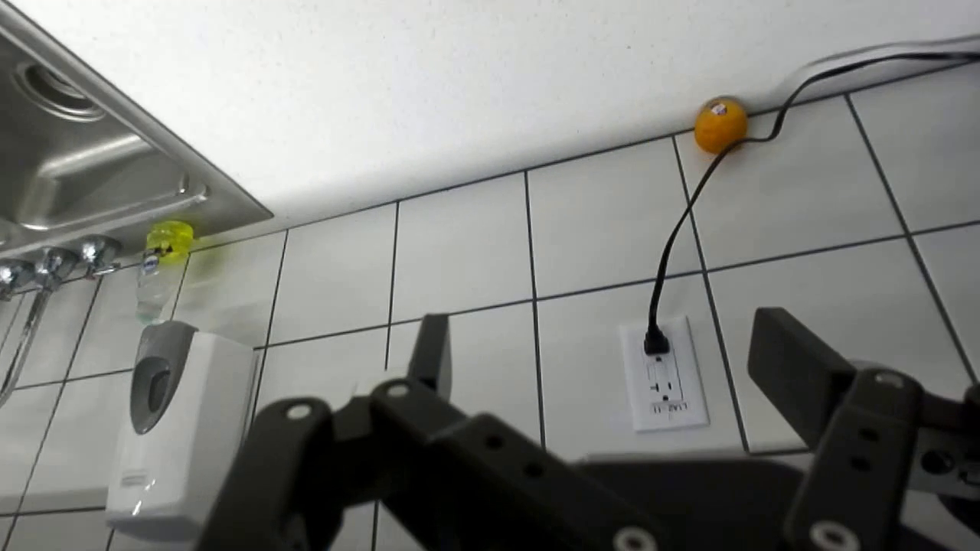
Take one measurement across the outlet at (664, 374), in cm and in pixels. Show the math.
Physical size ~ 7.6 cm
Edge pixels: (625, 381), (698, 370)
Size in pixels = sqrt((698 - 625)**2 + (381 - 370)**2) = 74 px
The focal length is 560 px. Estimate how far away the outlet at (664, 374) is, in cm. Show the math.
Distance from the camera = focal length * physical size / size in pixels = 560 * 7.6 / 74 = 57.5 cm
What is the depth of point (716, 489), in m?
0.088
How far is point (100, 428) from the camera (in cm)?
84.3
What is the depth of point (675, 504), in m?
0.085
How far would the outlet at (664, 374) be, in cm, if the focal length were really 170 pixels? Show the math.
Distance from the camera = focal length * physical size / size in pixels = 170 * 7.6 / 74 = 17.5 cm
